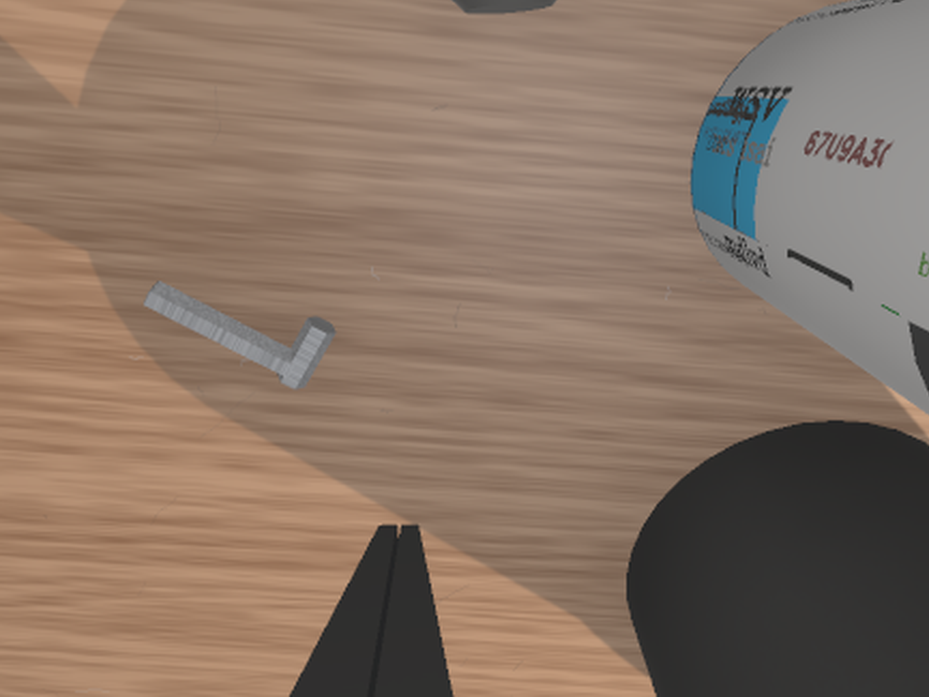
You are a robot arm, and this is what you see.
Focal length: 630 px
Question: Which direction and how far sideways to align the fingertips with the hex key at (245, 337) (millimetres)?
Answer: 33 left

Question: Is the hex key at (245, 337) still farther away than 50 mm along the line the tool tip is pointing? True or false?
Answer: false

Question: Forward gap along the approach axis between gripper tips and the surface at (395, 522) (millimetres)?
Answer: 41

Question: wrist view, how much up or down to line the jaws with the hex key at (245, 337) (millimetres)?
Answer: 18 up

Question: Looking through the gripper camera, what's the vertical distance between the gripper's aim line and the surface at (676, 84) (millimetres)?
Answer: 65 up

